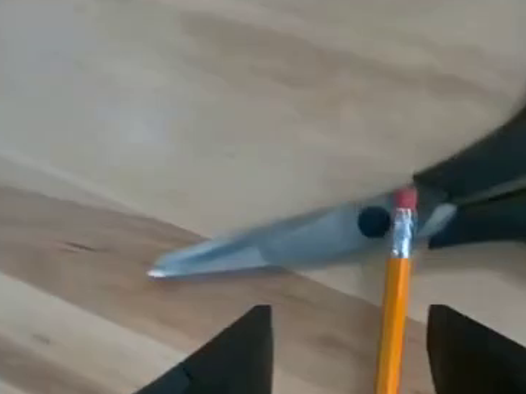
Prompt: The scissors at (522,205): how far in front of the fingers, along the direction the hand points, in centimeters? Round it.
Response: 3cm.

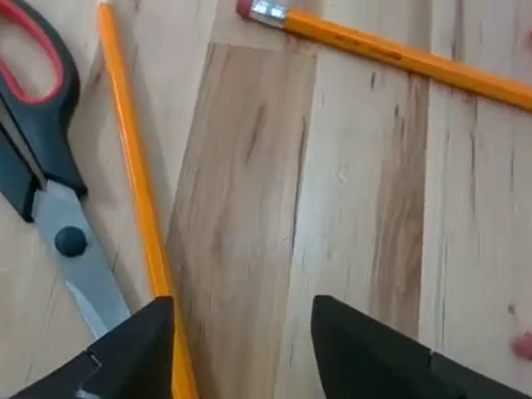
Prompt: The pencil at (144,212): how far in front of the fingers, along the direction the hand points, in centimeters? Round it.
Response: 5cm.

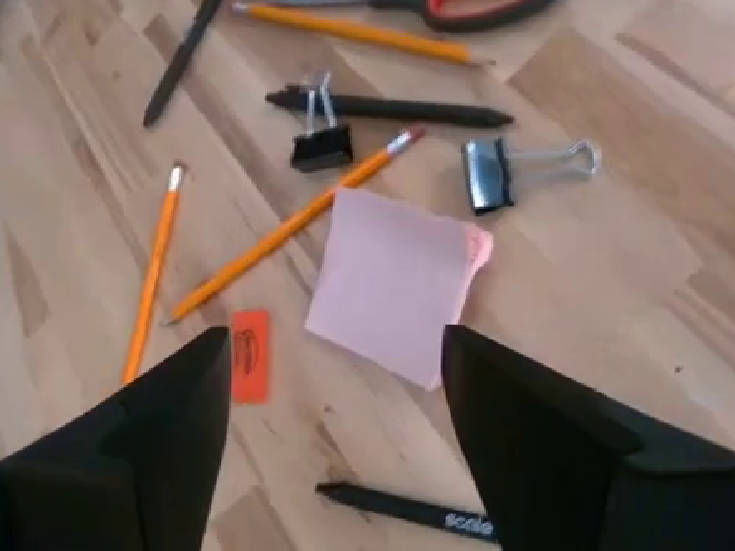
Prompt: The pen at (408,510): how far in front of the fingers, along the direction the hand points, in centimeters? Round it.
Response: 9cm.

